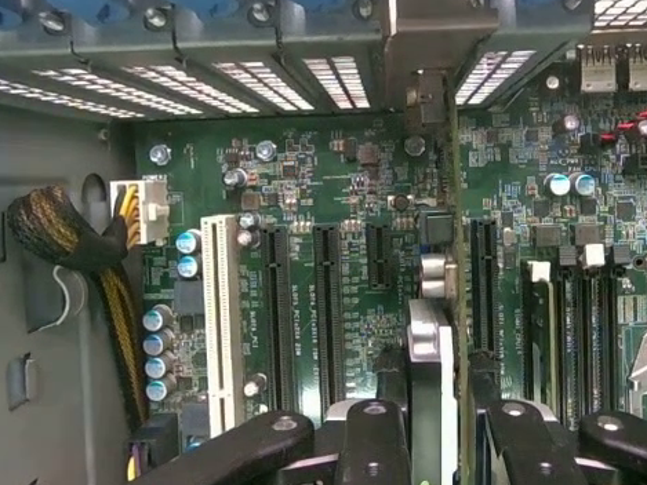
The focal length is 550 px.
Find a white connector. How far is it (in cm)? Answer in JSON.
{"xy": [149, 189], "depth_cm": 19.6}
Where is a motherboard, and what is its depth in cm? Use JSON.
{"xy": [646, 269], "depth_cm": 21.6}
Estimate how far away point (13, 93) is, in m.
0.14
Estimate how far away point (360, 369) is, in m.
0.21
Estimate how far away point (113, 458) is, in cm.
20.1
